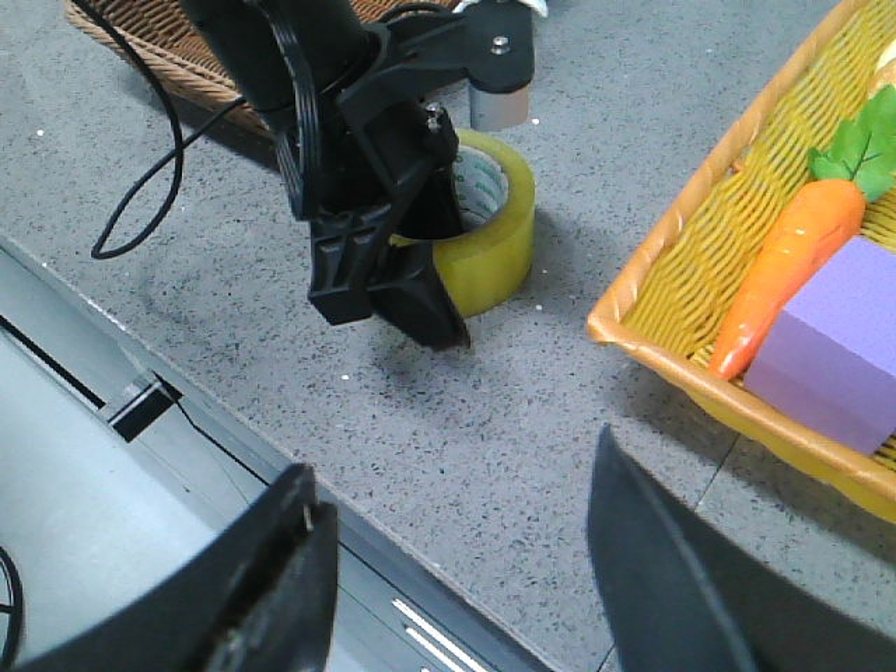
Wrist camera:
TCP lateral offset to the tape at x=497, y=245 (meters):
0.023 to the right
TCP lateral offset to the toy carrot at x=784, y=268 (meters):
0.163 to the right
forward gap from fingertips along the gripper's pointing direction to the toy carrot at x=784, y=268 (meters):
0.232
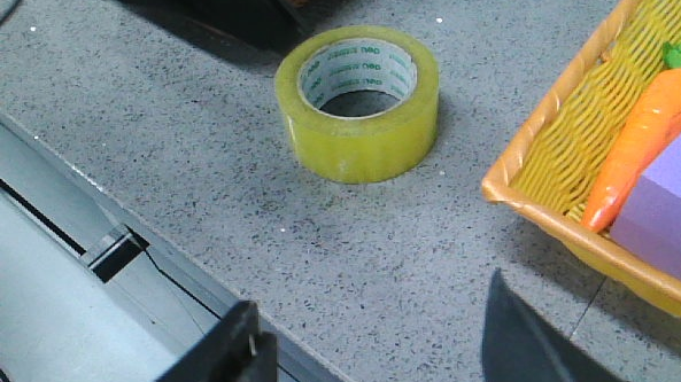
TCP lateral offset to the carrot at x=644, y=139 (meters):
0.164 to the right
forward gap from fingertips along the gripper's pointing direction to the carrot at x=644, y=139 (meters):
0.233
